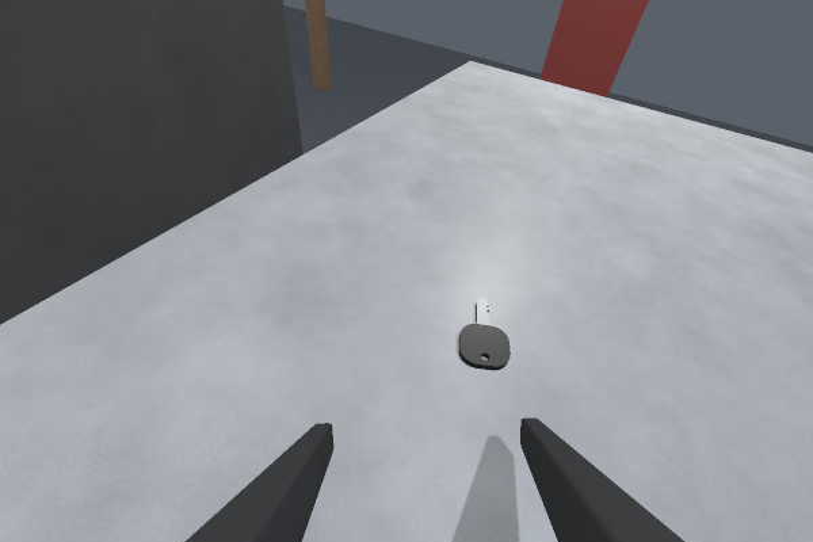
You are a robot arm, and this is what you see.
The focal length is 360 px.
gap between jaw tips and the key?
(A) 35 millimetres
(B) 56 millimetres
(B) 56 millimetres

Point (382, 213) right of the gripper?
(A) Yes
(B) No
(B) No

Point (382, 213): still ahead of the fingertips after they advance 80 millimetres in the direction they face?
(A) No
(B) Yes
(B) Yes

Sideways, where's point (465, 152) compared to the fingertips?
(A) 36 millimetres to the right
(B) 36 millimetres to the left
(A) 36 millimetres to the right

